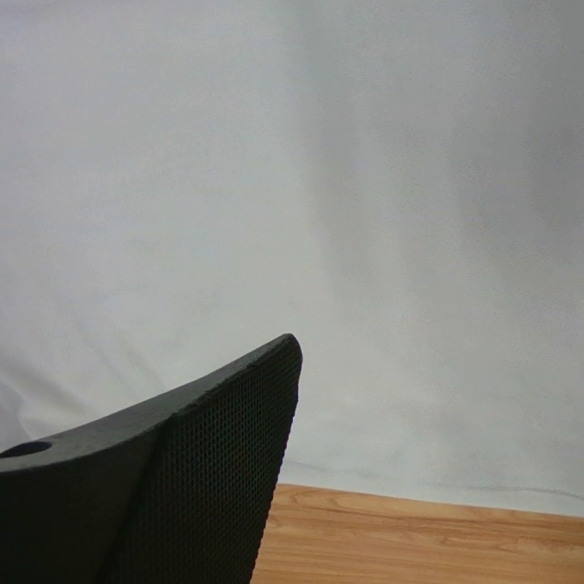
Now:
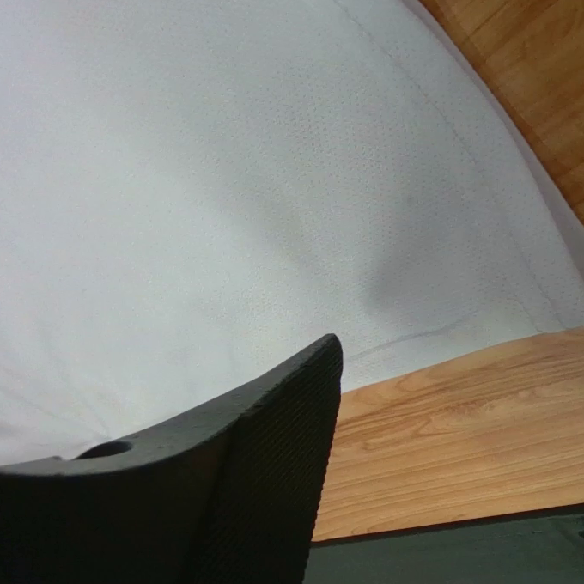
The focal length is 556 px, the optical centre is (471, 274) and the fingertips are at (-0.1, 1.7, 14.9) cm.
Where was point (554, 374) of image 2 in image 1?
out of view
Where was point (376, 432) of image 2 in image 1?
[463, 534]
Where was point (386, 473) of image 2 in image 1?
[442, 564]
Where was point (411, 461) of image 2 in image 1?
[471, 562]
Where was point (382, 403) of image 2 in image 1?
[488, 517]
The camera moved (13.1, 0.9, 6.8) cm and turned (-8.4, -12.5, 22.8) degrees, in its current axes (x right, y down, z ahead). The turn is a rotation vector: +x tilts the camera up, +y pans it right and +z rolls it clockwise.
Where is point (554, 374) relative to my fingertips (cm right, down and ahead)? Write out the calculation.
In image 1: out of view, so can't triangulate
Depth ≈ 16.0 cm
Right of the camera = (x − centre x) × depth / focal length = (554 − 471) × 16.0 / 556 = 2.4 cm
Down from the camera = (y − centre y) × depth / focal length = (374 − 274) × 16.0 / 556 = 2.9 cm
Offset = (right, down, depth) − fingertips = (2.4, 2.9, 16.0) − (-0.1, 1.7, 14.9) = (2.5, 1.2, 1.1) cm
Between the fingers? maybe
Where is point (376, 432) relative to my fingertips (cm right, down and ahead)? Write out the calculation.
In image 1: (463, 534)
Lens distortion: small
Without the rotation = (463, 534) rotated by (8.4, 12.5, -22.8) degrees = (665, 410)
Parallax in x = 665 − 376 = 289 px
Pixels from centre = 665 − 471 = 194 px
Depth = (focal length × move right − pixels from centre × move ahead) / parallax = (556 × 13.1 − 194 × 6.8) / 289 = (7283.6 − 1319.2) / 289 = 5964.4 / 289 = 20.6 cm
Right of the camera = (x − centre x) × depth / focal length = (376 − 471) × 20.6 / 556 = -3.5 cm
Down from the camera = (y − centre y) × depth / focal length = (432 − 274) × 20.6 / 556 = 5.9 cm
Offset = (right, down, depth) − fingertips = (-3.5, 5.9, 20.6) − (-0.1, 1.7, 14.9) = (-3.4, 4.2, 5.7) cm
Between the fingers? no
